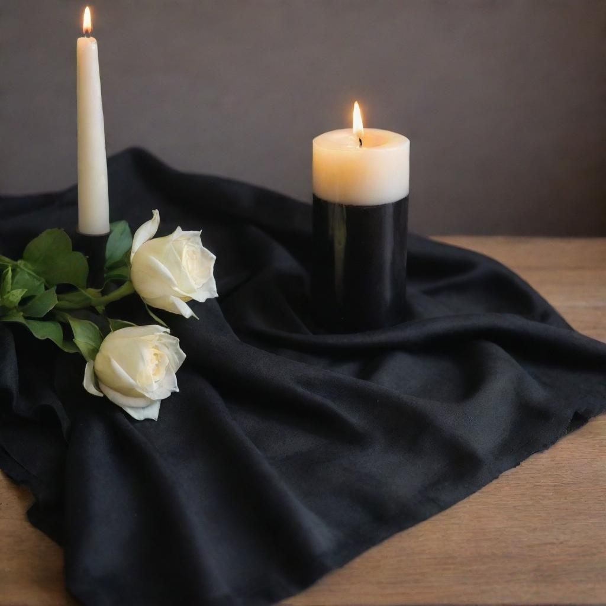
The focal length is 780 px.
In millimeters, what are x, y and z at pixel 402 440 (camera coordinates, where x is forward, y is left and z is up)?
(677, -87, -119)

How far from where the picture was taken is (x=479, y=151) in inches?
46.4

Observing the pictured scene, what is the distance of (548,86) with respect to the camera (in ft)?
3.73

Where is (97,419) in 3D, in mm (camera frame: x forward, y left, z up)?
(668, 176, -100)

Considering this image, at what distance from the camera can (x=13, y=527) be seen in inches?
23.2

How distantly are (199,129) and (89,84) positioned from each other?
1.42 ft

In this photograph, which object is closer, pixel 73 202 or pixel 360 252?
pixel 360 252

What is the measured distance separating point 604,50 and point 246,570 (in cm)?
92

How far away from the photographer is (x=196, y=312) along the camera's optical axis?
80cm

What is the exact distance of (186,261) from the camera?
0.72 meters

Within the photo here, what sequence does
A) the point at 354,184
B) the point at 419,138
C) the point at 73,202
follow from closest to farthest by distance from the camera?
the point at 354,184 → the point at 73,202 → the point at 419,138

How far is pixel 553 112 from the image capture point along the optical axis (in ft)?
3.78

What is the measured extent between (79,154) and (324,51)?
481 millimetres

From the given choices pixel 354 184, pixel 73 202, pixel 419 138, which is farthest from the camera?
pixel 419 138

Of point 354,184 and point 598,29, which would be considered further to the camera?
point 598,29

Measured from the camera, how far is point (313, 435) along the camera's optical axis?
27.0 inches

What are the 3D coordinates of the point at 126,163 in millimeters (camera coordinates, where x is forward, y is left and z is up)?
(1031, 233, 184)

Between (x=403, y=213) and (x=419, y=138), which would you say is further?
(x=419, y=138)

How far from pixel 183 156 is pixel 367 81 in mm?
292

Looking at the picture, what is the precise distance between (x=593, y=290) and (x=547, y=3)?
41 cm

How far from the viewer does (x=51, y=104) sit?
43.9 inches

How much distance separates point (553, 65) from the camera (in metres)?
1.12

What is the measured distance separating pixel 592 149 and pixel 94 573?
97 cm
